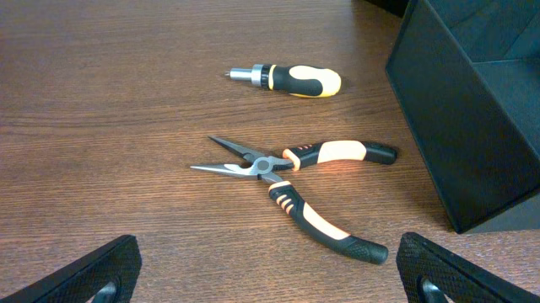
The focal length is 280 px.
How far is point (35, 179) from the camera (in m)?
0.232
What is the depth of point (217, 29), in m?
0.346
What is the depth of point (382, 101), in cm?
27.0
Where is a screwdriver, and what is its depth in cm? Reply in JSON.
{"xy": [308, 81], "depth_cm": 25.1}
